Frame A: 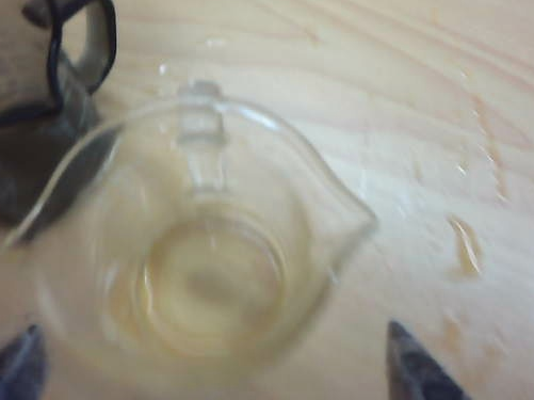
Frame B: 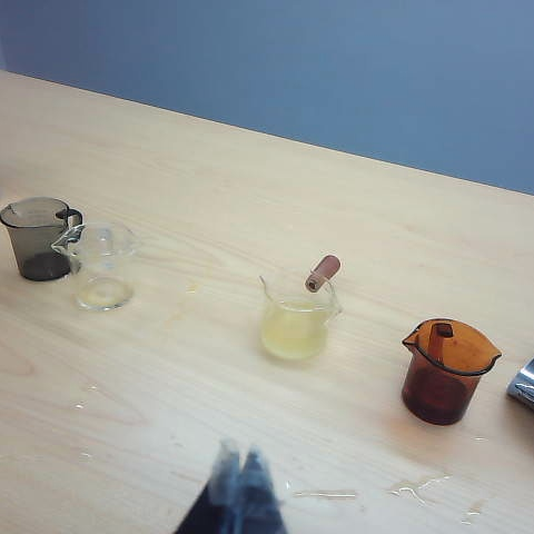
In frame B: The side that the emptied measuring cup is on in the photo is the right.
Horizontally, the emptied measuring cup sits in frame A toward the left.
